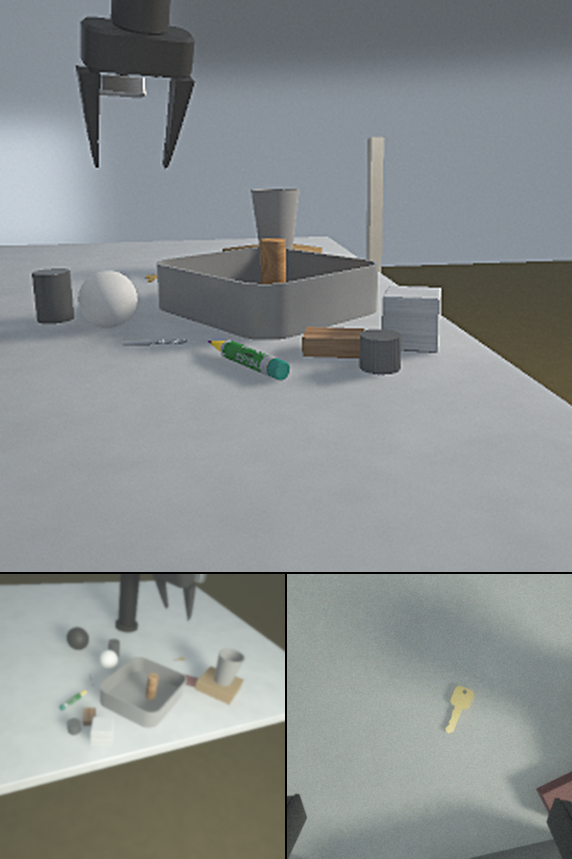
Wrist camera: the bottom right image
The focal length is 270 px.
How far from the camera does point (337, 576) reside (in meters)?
0.24

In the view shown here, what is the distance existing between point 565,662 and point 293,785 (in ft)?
0.92

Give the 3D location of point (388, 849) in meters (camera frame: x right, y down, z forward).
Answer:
(-0.041, 0.129, 0.262)

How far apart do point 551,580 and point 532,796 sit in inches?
7.74

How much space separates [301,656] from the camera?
9.78 inches

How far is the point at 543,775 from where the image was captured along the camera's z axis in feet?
0.83

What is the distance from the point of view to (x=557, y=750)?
0.25 m

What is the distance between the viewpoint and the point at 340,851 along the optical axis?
26.3cm

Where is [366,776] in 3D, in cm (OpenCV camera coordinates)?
(-6.0, 5.8, 25.7)

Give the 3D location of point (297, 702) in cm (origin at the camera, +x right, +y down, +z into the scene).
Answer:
(-12.4, -1.3, 25.2)

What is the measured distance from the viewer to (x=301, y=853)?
264 mm

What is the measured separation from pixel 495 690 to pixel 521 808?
0.12 meters

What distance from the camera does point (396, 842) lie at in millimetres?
261

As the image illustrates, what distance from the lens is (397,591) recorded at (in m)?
0.24

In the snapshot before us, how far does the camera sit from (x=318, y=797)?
25.9 cm

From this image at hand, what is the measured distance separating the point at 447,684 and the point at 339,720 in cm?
10.7
